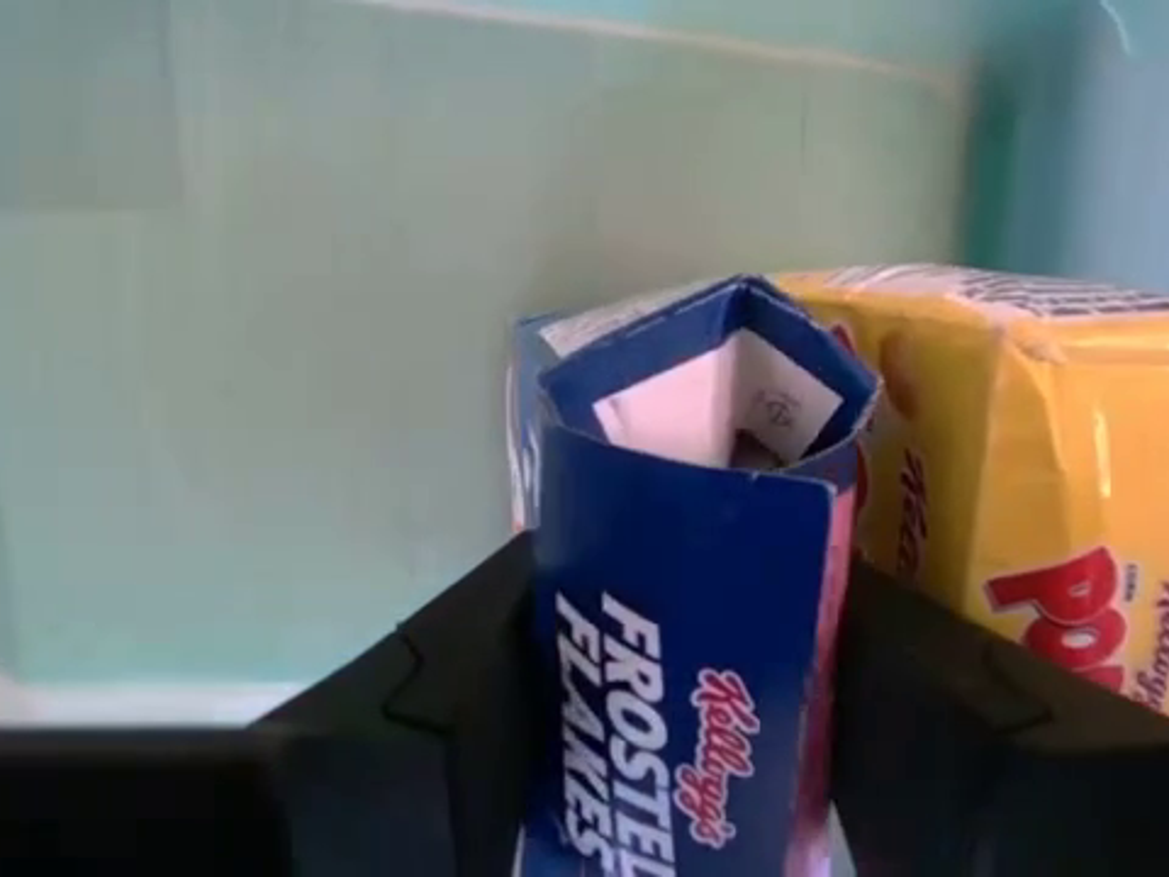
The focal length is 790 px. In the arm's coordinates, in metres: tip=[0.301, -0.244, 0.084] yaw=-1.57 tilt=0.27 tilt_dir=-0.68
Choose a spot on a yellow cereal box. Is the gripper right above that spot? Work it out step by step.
Yellow cereal box: at (1092, 476)
Going straight down, the gripper lands at: (676, 568)
Error right in the image ≈ 0.035 m
Error up in the image ≈ 0.018 m
Image right, in the arm's axes = (cos(yaw), sin(yaw)) = (cos(-1.57), sin(-1.57)) = (0.001, -1.000)
Image up, in the arm's axes = (-sin(yaw), cos(yaw)) = (1.000, 0.001)
Move = error right × image right + error up × image up = 0.035 × (0.001, -1.000) + 0.018 × (1.000, 0.001) = (0.018, -0.035) m
New position = tip + move = (0.301, -0.244) + (0.018, -0.035) = (0.319, -0.279) m
Distance to move = √(0.018² + (-0.035)²) = 0.039 m
Lined up (within 0.02 m)? 0.039 ≥ 0.02, so no
